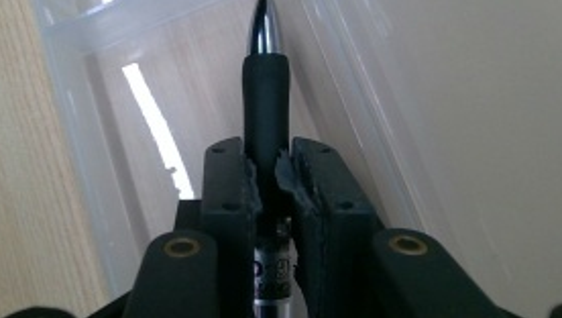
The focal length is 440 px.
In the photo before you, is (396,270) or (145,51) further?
(145,51)

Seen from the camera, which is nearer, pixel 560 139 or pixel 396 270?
pixel 396 270

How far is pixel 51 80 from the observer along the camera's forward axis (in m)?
0.127

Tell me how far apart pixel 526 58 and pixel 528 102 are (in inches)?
0.47

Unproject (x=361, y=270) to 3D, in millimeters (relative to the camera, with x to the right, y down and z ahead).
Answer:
(13, 18, 76)

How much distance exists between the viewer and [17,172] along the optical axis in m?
0.124

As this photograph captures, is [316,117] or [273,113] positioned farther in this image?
[316,117]

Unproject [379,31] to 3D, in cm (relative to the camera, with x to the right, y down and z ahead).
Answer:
(2.7, -3.5, 12.4)

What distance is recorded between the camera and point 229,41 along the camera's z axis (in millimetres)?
126

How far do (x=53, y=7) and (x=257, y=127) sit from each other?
0.286ft

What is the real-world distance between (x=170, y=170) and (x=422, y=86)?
0.237 feet

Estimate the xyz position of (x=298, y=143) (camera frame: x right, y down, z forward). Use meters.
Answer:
(0.003, -0.003, 0.095)

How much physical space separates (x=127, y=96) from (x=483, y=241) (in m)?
0.103

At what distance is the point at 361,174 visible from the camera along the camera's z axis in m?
0.120

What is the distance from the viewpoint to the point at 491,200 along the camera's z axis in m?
0.118

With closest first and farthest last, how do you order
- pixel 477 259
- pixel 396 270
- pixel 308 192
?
pixel 396 270, pixel 308 192, pixel 477 259

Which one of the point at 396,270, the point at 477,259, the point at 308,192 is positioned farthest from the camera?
the point at 477,259

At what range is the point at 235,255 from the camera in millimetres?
75

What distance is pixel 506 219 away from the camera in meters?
0.117

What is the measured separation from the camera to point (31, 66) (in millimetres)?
128

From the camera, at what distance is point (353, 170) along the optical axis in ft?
0.395
